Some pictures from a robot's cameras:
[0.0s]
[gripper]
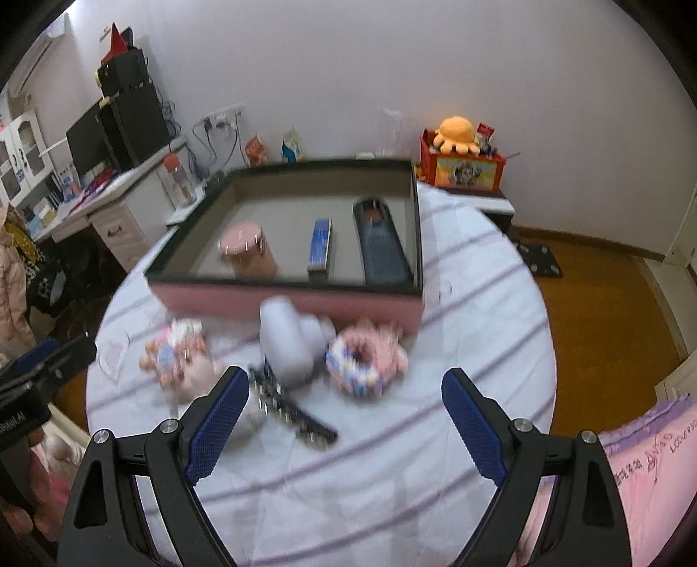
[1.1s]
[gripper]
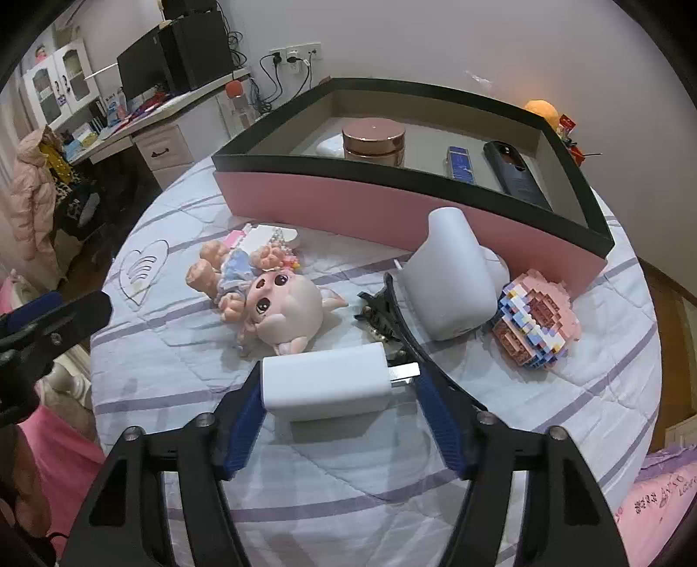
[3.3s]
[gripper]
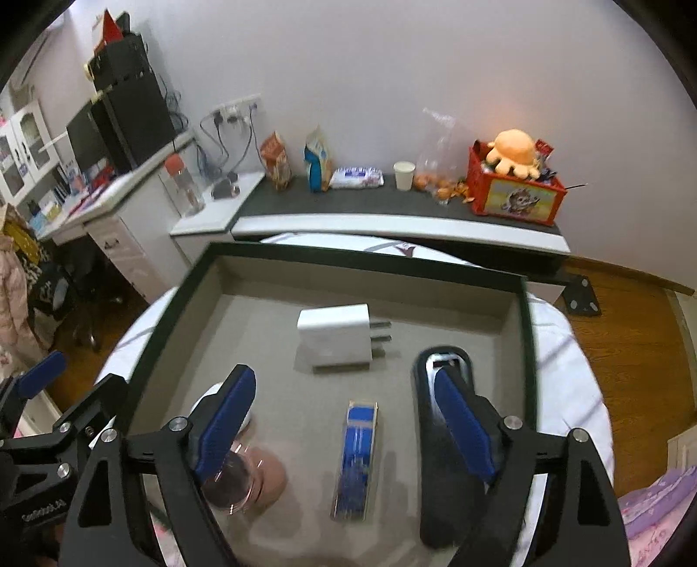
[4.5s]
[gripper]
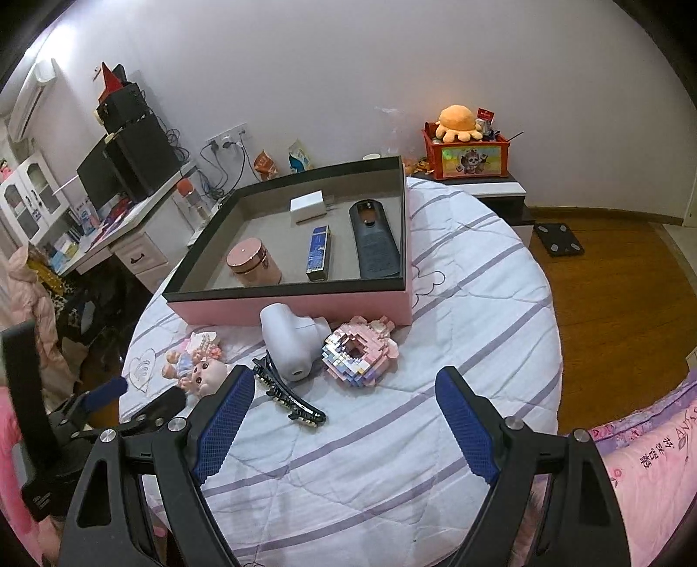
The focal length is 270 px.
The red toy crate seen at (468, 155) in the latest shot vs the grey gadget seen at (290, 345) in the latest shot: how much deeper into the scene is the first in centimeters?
63.6 centimeters
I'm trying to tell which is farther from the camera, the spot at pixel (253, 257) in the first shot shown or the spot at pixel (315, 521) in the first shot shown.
the spot at pixel (253, 257) in the first shot shown
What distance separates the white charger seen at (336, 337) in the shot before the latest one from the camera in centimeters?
19.5 centimeters
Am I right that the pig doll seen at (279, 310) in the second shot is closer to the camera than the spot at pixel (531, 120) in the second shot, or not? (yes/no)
yes
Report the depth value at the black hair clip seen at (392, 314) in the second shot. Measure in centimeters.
13.8 centimeters
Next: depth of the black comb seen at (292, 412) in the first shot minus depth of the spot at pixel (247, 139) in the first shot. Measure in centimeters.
-86.9 centimeters
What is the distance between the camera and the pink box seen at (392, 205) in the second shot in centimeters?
14.8 centimeters
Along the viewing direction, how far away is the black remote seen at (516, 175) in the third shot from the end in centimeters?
19.0 centimeters
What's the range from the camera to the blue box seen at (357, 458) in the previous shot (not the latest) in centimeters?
14.9 centimeters
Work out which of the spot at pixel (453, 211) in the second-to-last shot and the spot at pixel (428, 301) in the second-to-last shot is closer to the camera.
the spot at pixel (428, 301) in the second-to-last shot
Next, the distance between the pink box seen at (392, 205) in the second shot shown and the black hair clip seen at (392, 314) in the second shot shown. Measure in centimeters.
6.3 centimeters
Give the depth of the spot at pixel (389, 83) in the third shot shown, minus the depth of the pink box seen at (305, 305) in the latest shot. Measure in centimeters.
44.0 centimeters
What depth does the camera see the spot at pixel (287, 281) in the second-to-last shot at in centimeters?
24.7 centimeters
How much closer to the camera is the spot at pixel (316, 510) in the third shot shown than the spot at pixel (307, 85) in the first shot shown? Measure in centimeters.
70.9 centimeters
